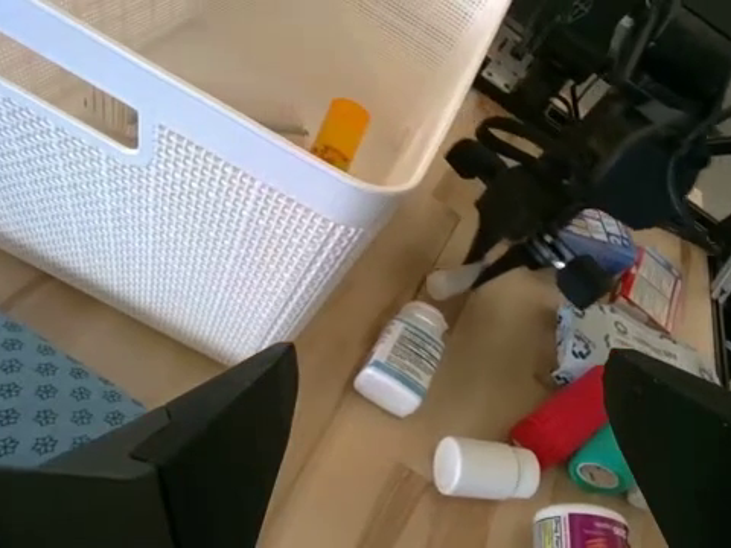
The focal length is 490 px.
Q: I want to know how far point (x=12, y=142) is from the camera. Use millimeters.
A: 235 millimeters
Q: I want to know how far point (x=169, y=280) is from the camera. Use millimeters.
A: 273 millimeters
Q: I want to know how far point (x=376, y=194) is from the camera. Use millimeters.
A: 182 millimeters
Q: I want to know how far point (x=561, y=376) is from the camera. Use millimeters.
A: 399 millimeters
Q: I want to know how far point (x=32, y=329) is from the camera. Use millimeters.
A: 304 millimeters
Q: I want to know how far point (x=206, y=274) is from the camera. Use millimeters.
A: 255 millimeters
